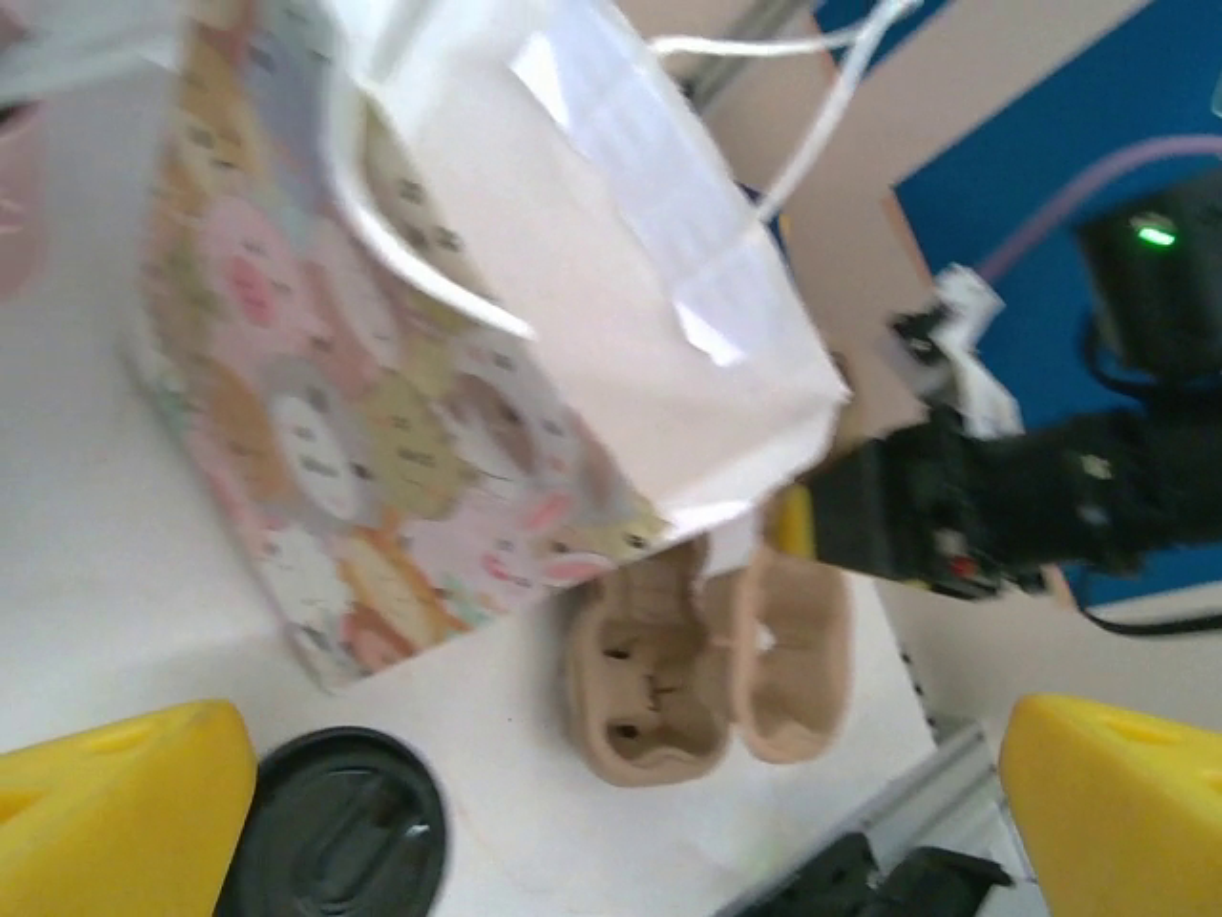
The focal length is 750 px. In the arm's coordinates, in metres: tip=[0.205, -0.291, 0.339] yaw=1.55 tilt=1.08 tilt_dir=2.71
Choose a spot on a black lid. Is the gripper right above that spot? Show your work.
Black lid: pixel (346, 822)
Where the gripper would land: (178, 825)
Offset right in the image ≈ 0.038 m
Offset up in the image ≈ -0.001 m
Image right, in the arm's axes = (cos(yaw), sin(yaw)) = (cos(1.55), sin(1.55)) = (0.021, 1.000)
Image up, in the arm's axes = (-sin(yaw), cos(yaw)) = (-1.000, 0.021)
Move = offset right × image right + offset up × image up = 0.038 × (0.021, 1.000) + (-0.001) × (-1.000, 0.021) = (0.002, 0.038) m
Goal = tip + move = (0.205, -0.291) + (0.002, 0.038) = (0.207, -0.253) m
Length of the move = √(0.002² + 0.038²) = 0.038 m
Lined up (within 0.02 m)? 0.038 ≥ 0.02, so no
